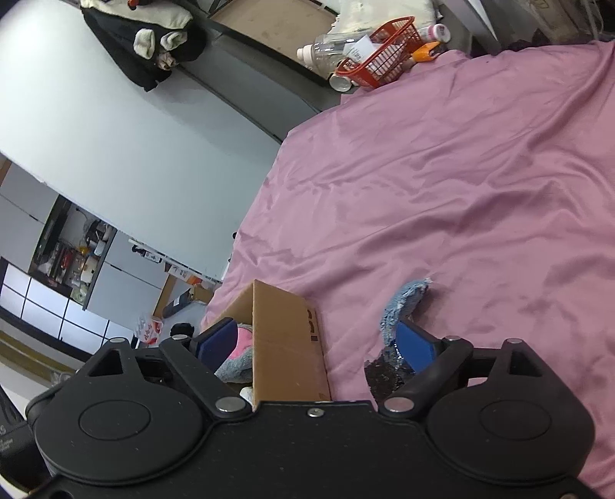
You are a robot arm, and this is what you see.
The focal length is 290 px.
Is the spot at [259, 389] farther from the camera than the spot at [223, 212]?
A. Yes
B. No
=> B.
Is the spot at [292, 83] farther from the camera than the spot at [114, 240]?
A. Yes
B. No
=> B.
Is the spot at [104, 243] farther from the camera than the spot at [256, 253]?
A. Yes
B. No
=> A.
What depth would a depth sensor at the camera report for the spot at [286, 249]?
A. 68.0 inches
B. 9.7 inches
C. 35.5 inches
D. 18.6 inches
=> D.
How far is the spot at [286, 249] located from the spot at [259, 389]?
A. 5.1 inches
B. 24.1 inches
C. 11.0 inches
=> C.
